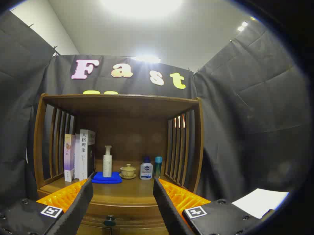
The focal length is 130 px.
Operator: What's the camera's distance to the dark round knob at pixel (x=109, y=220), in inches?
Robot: It's roughly 9.8 inches from the lens.
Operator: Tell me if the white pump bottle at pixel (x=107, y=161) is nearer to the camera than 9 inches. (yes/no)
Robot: no
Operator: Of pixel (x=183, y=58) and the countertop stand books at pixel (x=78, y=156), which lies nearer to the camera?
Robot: Going with the countertop stand books at pixel (x=78, y=156).
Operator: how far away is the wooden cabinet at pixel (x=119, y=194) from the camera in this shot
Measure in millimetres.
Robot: Somewhere near 354 millimetres.
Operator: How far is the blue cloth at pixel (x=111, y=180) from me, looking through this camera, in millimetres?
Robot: Approximately 457 millimetres.
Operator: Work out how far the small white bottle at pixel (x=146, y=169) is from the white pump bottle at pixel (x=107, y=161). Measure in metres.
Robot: That's roughly 0.190 metres.
